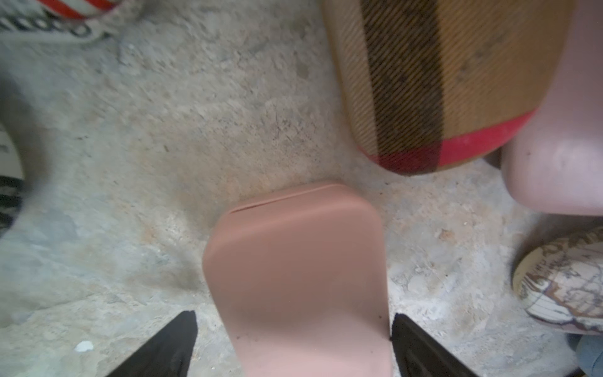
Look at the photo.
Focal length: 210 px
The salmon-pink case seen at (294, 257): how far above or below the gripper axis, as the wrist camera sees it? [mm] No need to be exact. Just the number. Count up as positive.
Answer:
38
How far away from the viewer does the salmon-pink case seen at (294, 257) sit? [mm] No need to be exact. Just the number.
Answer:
73
